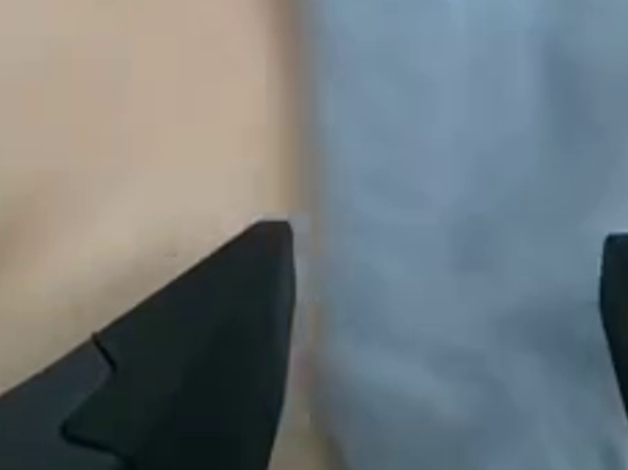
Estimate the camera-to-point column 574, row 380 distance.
It's roughly 13.9 centimetres from the lens.
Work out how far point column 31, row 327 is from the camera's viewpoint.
Somewhere near 10.8 centimetres.
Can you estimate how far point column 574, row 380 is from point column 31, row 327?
8.0 centimetres
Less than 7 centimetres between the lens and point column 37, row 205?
No
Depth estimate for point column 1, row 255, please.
It's roughly 10.7 centimetres from the lens.
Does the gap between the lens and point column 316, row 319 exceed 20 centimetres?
No
